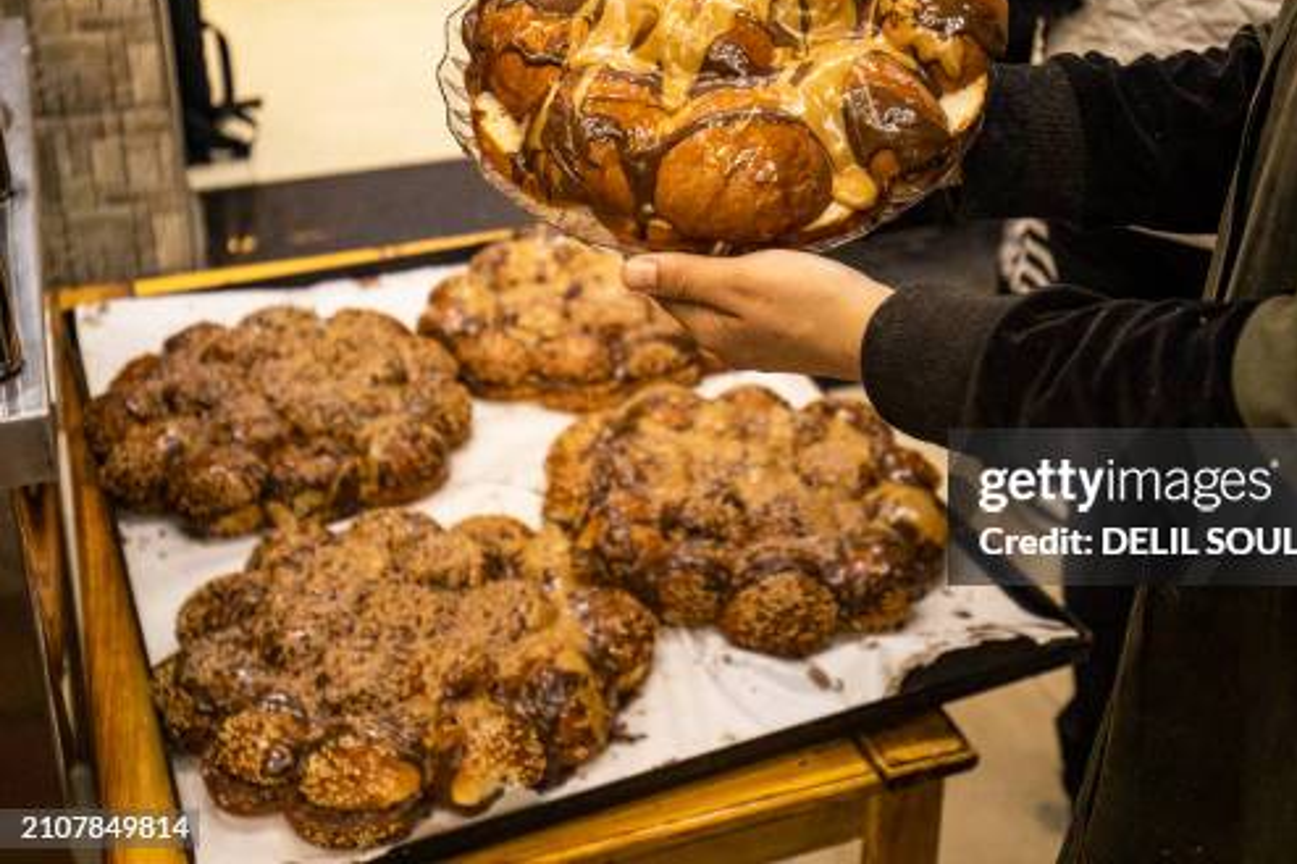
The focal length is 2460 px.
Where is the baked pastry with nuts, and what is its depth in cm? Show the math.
Pixel: (725, 51)
Endpoints: (468, 61), (1004, 40)
Size in pixels = sqrt((1004 - 468)^2 + (61 - 40)^2) = 536 px
True size: about 27.0 cm
Distance = focal length * true size / size in pixels = 2460 * 27.0 / 536 = 123.9 cm
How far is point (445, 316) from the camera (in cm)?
179.1
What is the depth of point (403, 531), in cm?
154.1
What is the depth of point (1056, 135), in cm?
133.3
